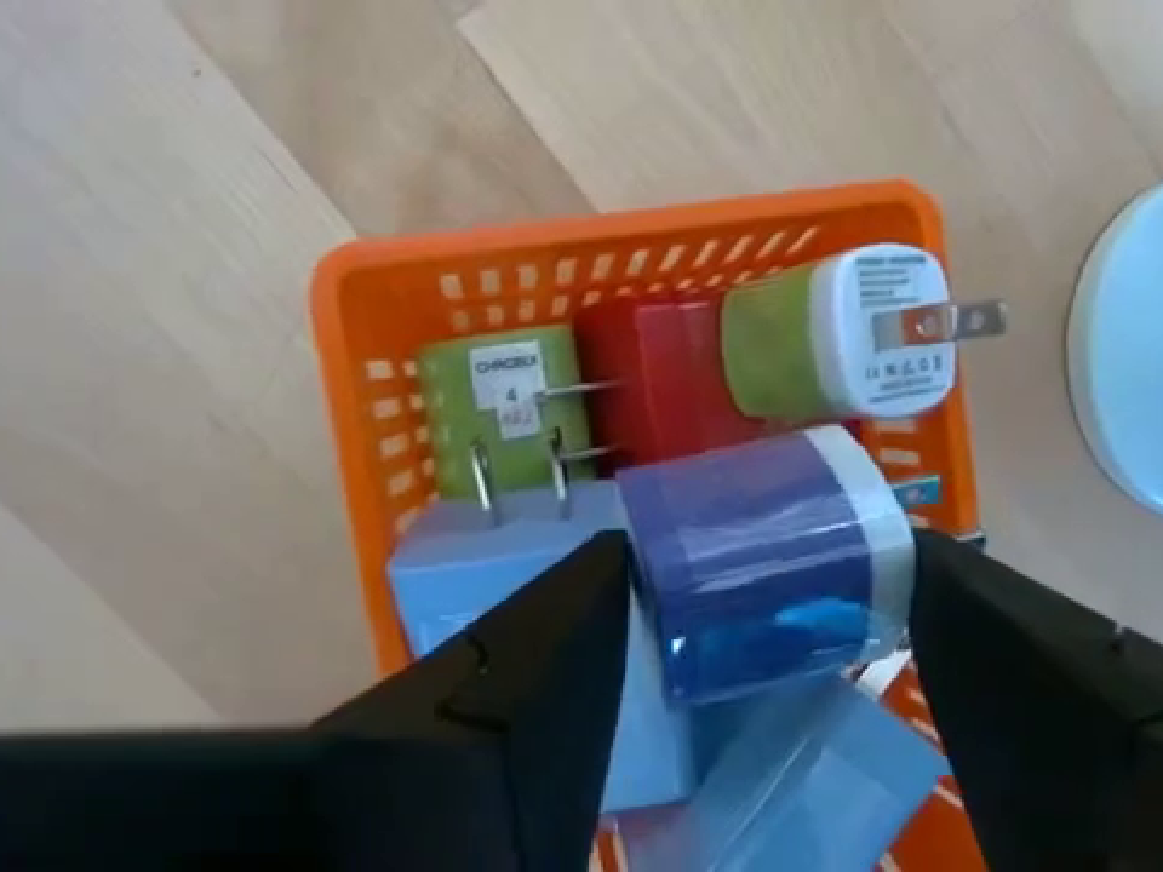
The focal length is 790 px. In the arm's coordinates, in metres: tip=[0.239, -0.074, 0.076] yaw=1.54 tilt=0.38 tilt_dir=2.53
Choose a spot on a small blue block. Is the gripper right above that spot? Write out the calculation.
Small blue block: at (764, 582)
Where the gripper would land: (778, 565)
Error right in the image ≈ -0.006 m
Error up in the image ≈ 0.000 m
Image right, in the arm's axes = (cos(yaw), sin(yaw)) = (cos(1.54), sin(1.54)) = (0.031, 1.000)
Image up, in the arm's axes = (-sin(yaw), cos(yaw)) = (-1.000, 0.031)
Move = error right · image right + error up · image up = -0.006 · (0.031, 1.000) + 0.000 · (-1.000, 0.031) = (0.000, -0.006) m
Target = tip + move = (0.239, -0.074) + (0.000, -0.006) = (0.239, -0.080) m
Distance to move = √(0.000² + (-0.006)²) = 0.006 m
Lined up (within 0.02 m)? 0.006 < 0.02, so yes
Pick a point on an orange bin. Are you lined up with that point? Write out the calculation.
Orange bin: at (391, 306)
Where the gripper would land: (778, 565)
Error right in the image ≈ -0.057 m
Error up in the image ≈ 0.039 m
Image right, in the arm's axes = (cos(yaw), sin(yaw)) = (cos(1.54), sin(1.54)) = (0.031, 1.000)
Image up, in the arm's axes = (-sin(yaw), cos(yaw)) = (-1.000, 0.031)
Move = error right · image right + error up · image up = -0.057 · (0.031, 1.000) + 0.039 · (-1.000, 0.031) = (-0.041, -0.056) m
Target = tip + move = (0.239, -0.074) + (-0.041, -0.056) = (0.198, -0.130) m
Distance to move = √((-0.041)² + (-0.056)²) = 0.069 m
Lined up (within 0.02 m)? 0.069 ≥ 0.02, so no
